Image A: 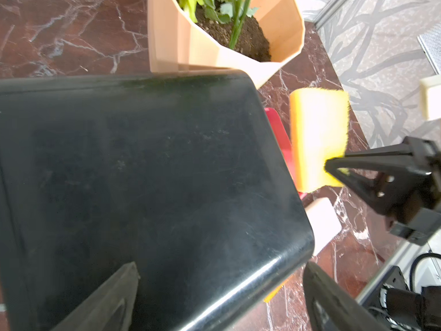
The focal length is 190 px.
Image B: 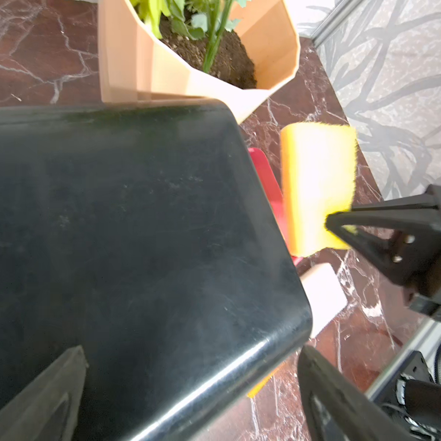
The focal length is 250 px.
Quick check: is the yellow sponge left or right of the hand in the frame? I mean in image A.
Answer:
right
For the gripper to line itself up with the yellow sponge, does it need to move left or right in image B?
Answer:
right
